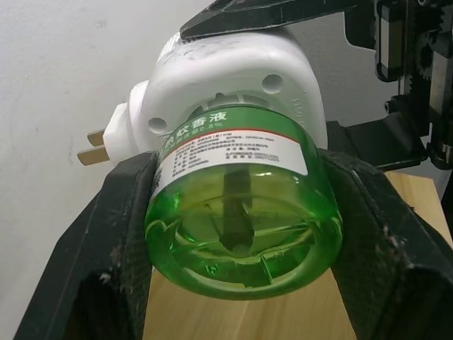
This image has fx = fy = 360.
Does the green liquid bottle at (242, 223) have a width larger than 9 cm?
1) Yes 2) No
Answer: 2
